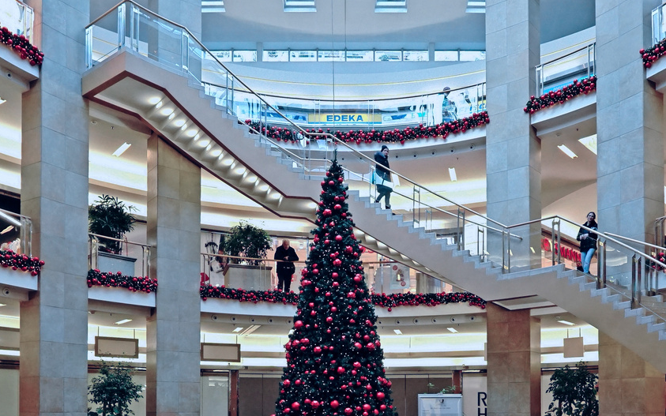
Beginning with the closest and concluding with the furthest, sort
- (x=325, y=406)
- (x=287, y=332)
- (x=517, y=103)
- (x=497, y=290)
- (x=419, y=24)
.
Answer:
(x=325, y=406) < (x=497, y=290) < (x=517, y=103) < (x=287, y=332) < (x=419, y=24)

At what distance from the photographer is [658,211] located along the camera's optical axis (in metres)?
16.2

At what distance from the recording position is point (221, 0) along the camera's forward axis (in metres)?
28.5

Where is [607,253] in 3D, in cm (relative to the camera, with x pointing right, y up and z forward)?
(484, -82, 1372)

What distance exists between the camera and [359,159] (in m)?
21.1

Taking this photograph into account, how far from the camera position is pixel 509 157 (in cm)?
1915

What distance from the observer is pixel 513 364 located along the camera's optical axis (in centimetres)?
1800

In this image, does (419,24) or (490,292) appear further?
(419,24)

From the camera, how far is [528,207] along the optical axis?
18.5m

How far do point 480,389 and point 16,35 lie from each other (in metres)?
15.1

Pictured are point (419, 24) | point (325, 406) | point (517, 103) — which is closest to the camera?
point (325, 406)

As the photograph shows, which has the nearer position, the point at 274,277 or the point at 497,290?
the point at 497,290

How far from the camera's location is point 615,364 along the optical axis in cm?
1618

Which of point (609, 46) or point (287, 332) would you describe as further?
point (287, 332)

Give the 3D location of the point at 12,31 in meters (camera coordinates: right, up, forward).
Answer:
(-6.29, 3.41, 16.13)

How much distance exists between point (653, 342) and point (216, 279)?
36.8ft

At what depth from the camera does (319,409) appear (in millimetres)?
11823

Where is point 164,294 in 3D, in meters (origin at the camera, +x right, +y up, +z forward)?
(-3.91, -2.05, 18.38)

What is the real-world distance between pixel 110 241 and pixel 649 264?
1142cm

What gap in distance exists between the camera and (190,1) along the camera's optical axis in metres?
20.3

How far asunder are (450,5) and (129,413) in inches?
713

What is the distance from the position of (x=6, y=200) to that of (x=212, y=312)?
7236mm

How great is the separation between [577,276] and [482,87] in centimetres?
838
